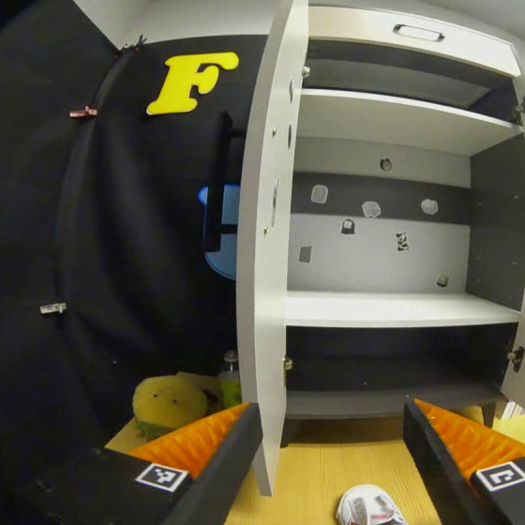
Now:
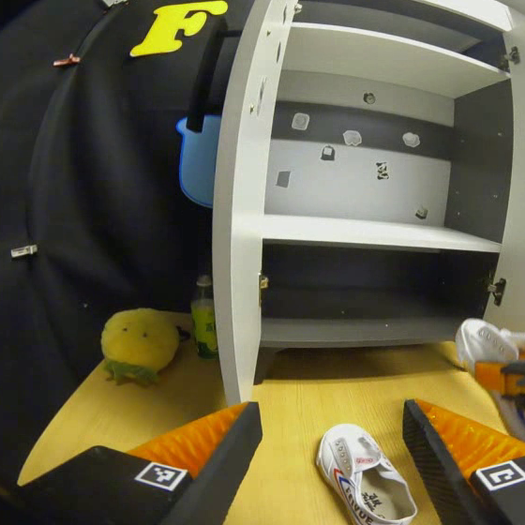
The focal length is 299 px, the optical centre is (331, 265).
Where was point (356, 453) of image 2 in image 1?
[372, 510]
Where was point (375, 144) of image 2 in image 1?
[394, 214]
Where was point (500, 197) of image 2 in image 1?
[518, 264]
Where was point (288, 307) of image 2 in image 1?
[312, 381]
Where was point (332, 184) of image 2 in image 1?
[353, 257]
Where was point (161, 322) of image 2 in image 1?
[190, 388]
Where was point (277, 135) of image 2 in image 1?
[296, 209]
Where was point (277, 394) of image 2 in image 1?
[302, 457]
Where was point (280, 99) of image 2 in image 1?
[298, 171]
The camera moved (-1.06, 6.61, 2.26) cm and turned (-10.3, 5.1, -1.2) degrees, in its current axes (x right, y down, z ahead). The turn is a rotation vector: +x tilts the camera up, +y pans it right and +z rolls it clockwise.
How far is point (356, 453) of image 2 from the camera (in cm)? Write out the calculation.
Same point in image 1: (372, 510)
Lens distortion: too large to triangulate
Depth by eye ≈ 31.5 cm
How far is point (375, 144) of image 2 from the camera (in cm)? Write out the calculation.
Same point in image 1: (394, 214)
Lens distortion: too large to triangulate
Depth by eye ≈ 69.9 cm
